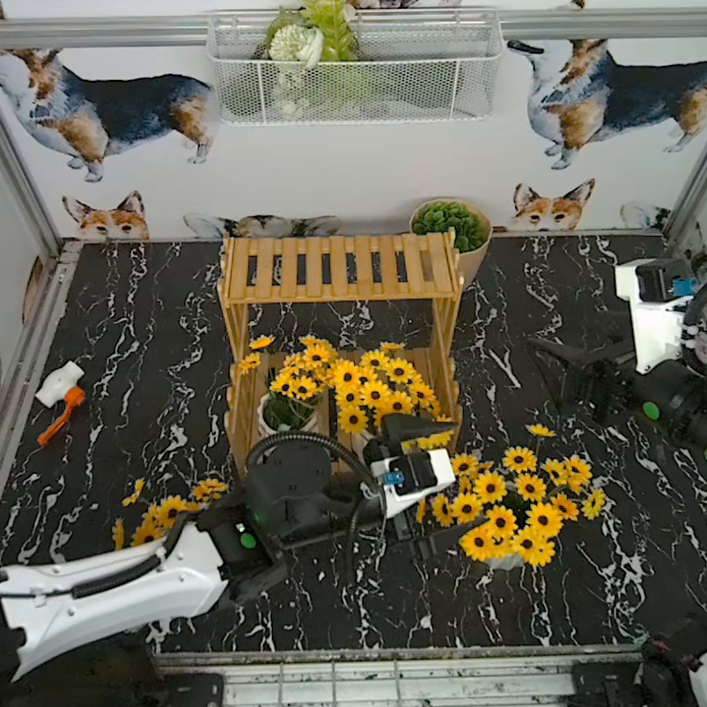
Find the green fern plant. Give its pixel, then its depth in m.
(317, 30), 0.833 m
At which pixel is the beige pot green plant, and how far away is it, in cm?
(470, 226), 111.0 cm
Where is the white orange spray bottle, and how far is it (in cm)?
(63, 387), 100.6 cm
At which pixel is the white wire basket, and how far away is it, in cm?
(446, 70), 87.0 cm
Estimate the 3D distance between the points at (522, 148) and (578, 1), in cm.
24.9
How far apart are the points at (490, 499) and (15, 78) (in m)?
0.92
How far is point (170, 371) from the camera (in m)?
1.06
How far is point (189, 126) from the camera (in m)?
1.09
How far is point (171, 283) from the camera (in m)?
1.19
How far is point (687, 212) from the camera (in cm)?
122.2
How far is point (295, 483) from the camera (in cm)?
55.9
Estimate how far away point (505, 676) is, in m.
0.79
